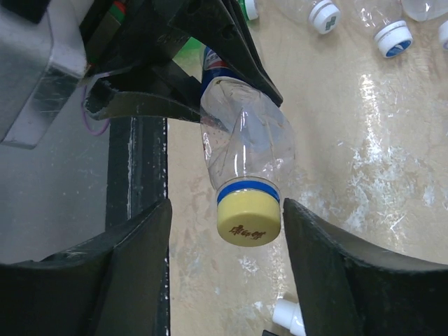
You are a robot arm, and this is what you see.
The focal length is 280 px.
How far sideways must you move the gripper to be aligned with the white cap located at 394,38? 0.170 meters right
Relative to my fingertips, how far to the side is the bottle located at 248,134? 0.011 meters right
Say whether the arm needs to shift left or right to align with the yellow cap located at 249,220. Right
